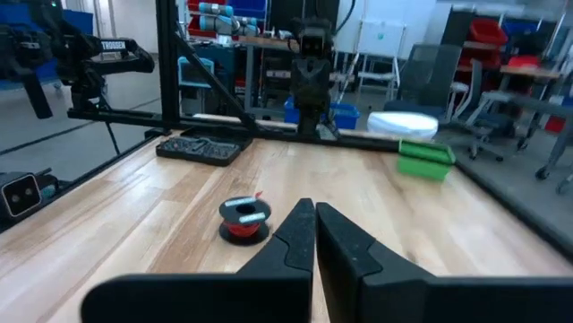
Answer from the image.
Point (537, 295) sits 4 cm from the camera.
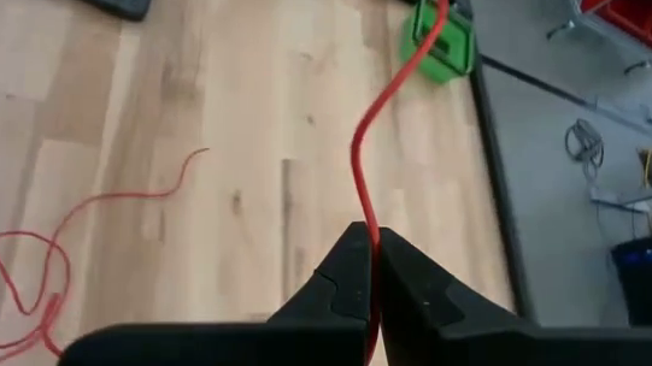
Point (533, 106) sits 228 cm from the camera.
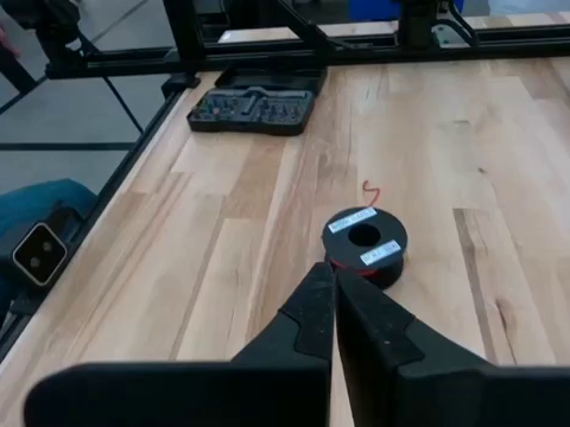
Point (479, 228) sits 34 cm from the camera.
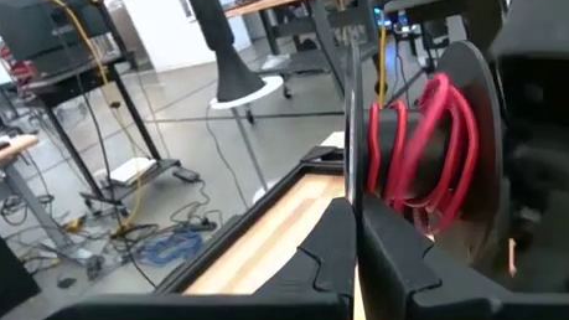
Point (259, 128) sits 341 cm from the camera.
